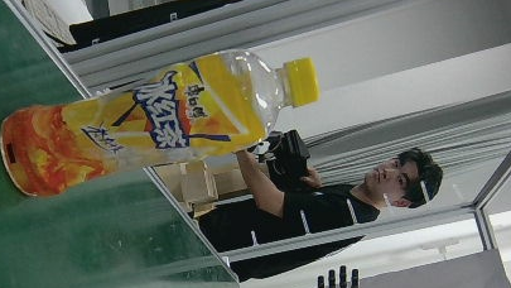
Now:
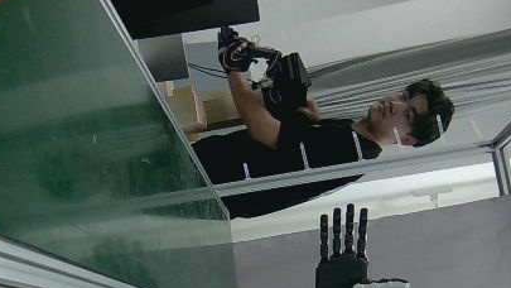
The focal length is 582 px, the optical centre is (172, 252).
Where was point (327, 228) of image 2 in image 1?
[324, 287]
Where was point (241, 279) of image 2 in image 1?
out of view
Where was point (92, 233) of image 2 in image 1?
out of view
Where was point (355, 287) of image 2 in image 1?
out of view
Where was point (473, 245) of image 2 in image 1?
out of view
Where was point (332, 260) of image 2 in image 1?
out of view
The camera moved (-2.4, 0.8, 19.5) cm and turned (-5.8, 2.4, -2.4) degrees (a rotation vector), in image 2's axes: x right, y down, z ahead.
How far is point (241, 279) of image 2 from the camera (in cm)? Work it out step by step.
Same point in image 1: out of view, so can't triangulate
Depth: about 166.7 cm
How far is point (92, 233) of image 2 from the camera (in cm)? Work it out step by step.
Same point in image 1: out of view, so can't triangulate
Depth: about 40.4 cm
